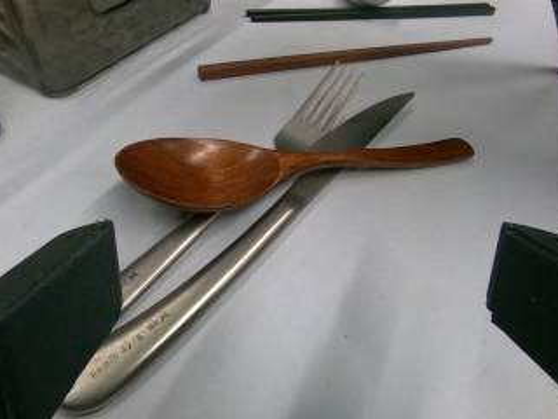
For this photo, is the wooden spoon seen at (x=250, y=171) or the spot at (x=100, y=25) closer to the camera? wooden spoon seen at (x=250, y=171)
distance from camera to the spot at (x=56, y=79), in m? 0.189
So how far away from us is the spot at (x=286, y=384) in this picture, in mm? 122
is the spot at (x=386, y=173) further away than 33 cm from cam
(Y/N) N
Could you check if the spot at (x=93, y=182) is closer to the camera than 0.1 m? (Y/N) N
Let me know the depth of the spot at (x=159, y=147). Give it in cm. 14.9
